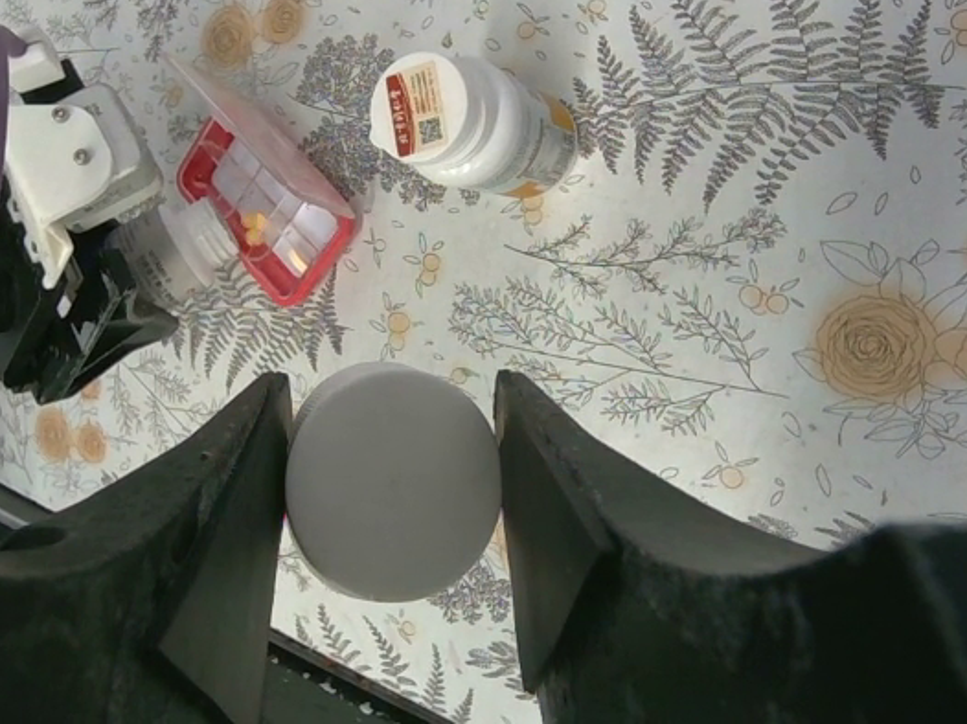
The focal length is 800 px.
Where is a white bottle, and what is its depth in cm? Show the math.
Location: (478, 131)
Endpoints: (464, 186), (484, 61)
Span in the image = √((484 - 464)² + (186 - 61)²) = 127 px
Actual span ≈ 4.6 cm
Depth = focal length × actual span / span in the image = 800 × 4.6 / 127 = 29.0 cm
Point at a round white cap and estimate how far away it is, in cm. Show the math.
Location: (392, 462)
Endpoints: (393, 366), (393, 601)
Span in the image = 601 - 366 = 235 px
Actual span ≈ 3.8 cm
Depth = focal length × actual span / span in the image = 800 × 3.8 / 235 = 12.9 cm
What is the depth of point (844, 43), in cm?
30.8
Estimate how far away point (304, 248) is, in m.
0.435
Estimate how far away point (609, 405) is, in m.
0.361
